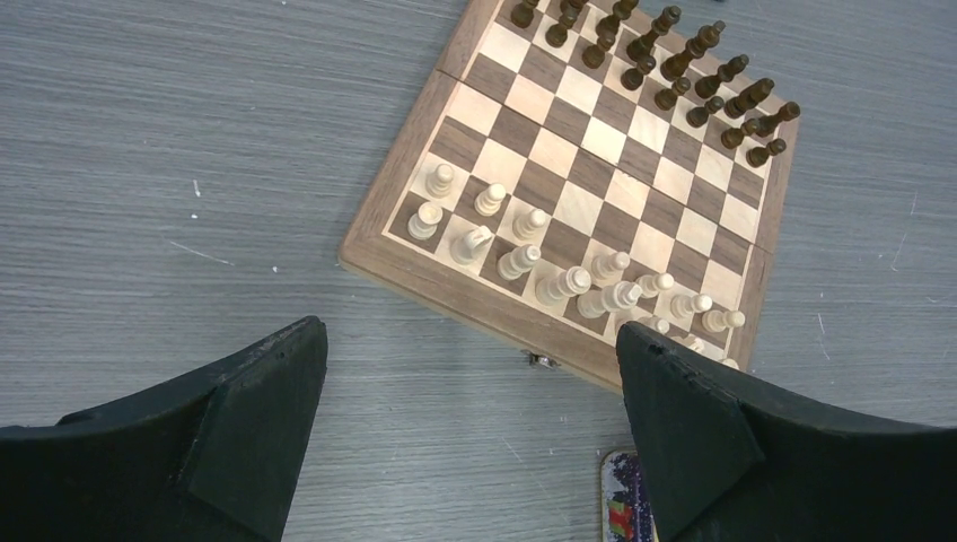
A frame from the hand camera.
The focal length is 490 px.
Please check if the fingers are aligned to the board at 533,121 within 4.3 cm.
no

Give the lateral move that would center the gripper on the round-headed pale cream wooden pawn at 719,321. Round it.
right: 17 cm

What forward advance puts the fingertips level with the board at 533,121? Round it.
22 cm

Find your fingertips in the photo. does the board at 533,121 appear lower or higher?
higher

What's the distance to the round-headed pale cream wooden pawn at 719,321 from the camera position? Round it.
34 cm

